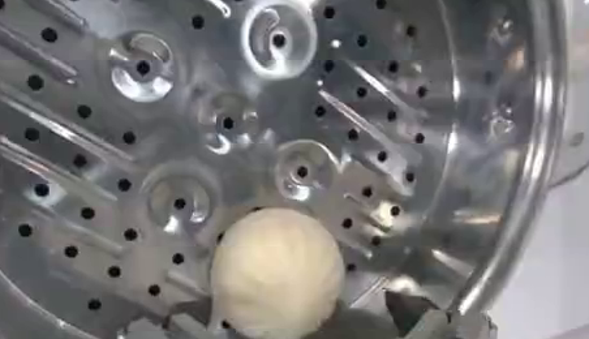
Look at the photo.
does the point at (210, 124) exceed 30cm in distance from the camera
Yes or no? No.
For this image, determine the depth of the point at (100, 43). Answer in centimetres. Round it. Number only. 21
What's the z-distance of the point at (231, 170) from the camera? Answer in centimetres. Round it. Number only. 23
Taking depth into account, what's the distance between the point at (512, 131) and the point at (100, 43)? Answer in centimetres. Round it. Number only. 21
